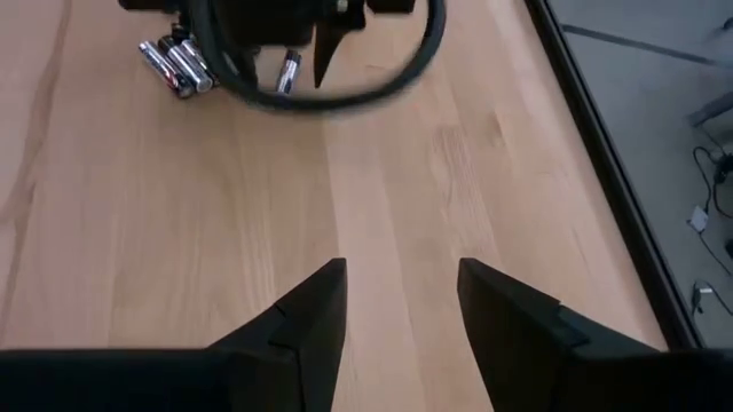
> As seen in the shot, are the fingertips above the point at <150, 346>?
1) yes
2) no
1
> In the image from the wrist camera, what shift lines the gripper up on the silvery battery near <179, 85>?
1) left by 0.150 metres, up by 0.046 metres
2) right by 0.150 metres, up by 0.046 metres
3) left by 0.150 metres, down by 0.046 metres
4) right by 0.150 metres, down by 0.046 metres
1
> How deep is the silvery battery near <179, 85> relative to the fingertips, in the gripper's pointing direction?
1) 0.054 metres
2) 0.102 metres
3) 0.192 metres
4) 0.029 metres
3
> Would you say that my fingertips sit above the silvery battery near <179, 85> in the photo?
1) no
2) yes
1
